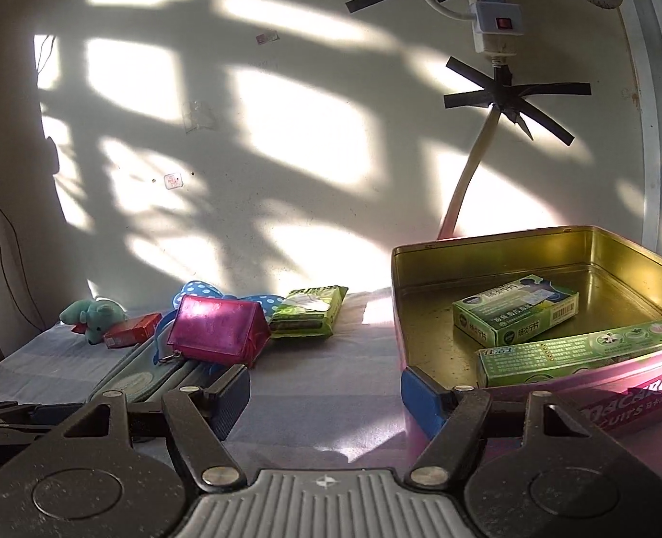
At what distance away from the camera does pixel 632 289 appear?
31.7cm

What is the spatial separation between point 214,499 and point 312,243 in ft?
1.54

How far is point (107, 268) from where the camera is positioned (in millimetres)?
588

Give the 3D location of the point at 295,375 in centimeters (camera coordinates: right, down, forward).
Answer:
(-3.4, 10.2, 33.0)

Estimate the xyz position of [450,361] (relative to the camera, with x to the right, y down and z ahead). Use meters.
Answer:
(0.109, 0.083, 0.304)

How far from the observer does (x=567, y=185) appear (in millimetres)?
420

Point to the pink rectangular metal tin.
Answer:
(641, 400)

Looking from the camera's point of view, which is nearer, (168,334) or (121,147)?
(168,334)

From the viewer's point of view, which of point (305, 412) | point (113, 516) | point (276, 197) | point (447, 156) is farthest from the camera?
point (276, 197)

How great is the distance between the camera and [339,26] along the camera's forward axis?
1.296 feet

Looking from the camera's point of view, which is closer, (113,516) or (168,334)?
(113,516)

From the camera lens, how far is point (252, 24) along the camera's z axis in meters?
0.41

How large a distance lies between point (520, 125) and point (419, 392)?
438 millimetres

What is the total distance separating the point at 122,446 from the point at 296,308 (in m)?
0.37

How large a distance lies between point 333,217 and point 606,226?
427mm

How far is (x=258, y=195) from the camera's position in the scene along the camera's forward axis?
1.633ft

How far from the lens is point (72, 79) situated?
1.495ft

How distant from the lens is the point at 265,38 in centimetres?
41.2
